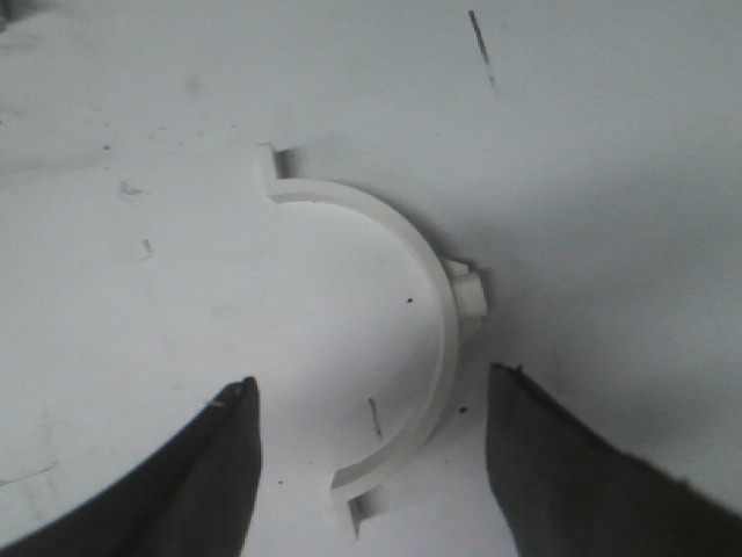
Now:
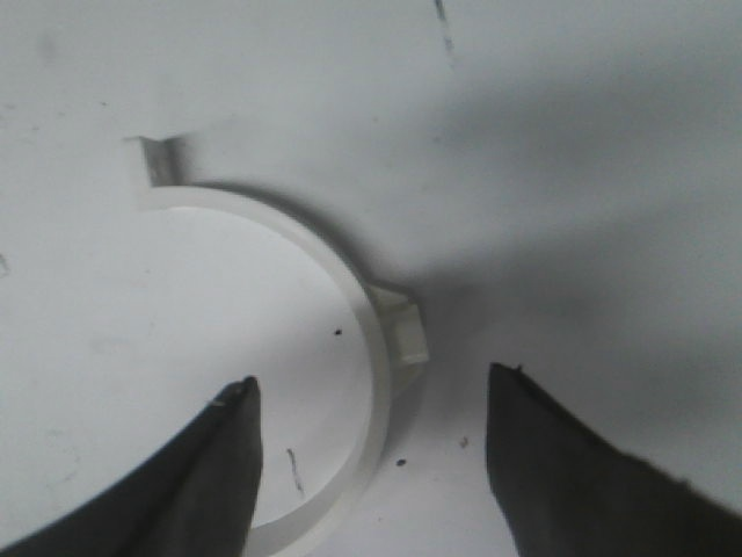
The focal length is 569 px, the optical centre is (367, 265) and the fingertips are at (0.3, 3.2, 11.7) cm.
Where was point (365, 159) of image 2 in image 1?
[433, 165]
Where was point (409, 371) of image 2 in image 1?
[471, 323]
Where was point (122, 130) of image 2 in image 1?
[248, 144]
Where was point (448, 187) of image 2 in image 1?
[496, 185]
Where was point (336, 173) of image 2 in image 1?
[411, 175]
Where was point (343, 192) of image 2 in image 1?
[417, 189]
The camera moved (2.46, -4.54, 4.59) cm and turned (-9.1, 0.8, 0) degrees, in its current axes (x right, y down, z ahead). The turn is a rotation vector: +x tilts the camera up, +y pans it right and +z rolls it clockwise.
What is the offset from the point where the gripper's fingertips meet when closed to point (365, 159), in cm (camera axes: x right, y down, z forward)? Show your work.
In image 1: (433, 165)
Lens distortion: small
Corrected for the turn = (433, 165) rotated by (9.1, -0.8, 0) degrees = (428, 69)
Parallax in y = 69 - 159 = -90 px
Pixels from centre = 69 - 265 = -196 px
Depth = (focal length · move down - pixels from centre · move ahead) / parallax = (569 · (-4.54) - (-196) · 4.59) / (-90) = (-2583.26 - (-899.64)) / (-90) = -1683.62 / (-90) = 18.7 cm
Right of the camera = (x - centre x) · depth / focal length = (365 - 367) · 18.7 / 569 = -0.1 cm
Down from the camera = (y - centre y) · depth / focal length = (159 - 265) · 18.7 / 569 = -3.5 cm
From the fingertips = (right, down, depth) - fingertips = (-0.1, -3.5, 18.7) - (0.3, 3.2, 11.7) = (-0.4, -6.7, 7.0) cm
Is that point where the fingertips would close? no
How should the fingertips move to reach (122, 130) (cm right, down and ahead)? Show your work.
In image 1: (248, 144)
Lens distortion: small
Corrected for the turn = (248, 144) rotated by (9.1, -0.8, 0) degrees = (234, 45)
Parallax in x = 234 - 122 = 112 px
Pixels from centre = 234 - 367 = -133 px
Depth = (focal length · move right - pixels from centre · move ahead) / parallax = (569 · 2.46 - (-133) · 4.59) / 112 = (1399.74 - (-610.47)) / 112 = 2010.21 / 112 = 17.9 cm
Right of the camera = (x - centre x) · depth / focal length = (122 - 367) · 17.9 / 569 = -7.7 cm
Down from the camera = (y - centre y) · depth / focal length = (130 - 265) · 17.9 / 569 = -4.2 cm
From the fingertips = (right, down, depth) - fingertips = (-7.7, -4.2, 17.9) - (0.3, 3.2, 11.7) = (-8.0, -7.4, 6.2) cm
Is that point where the fingertips would close? no
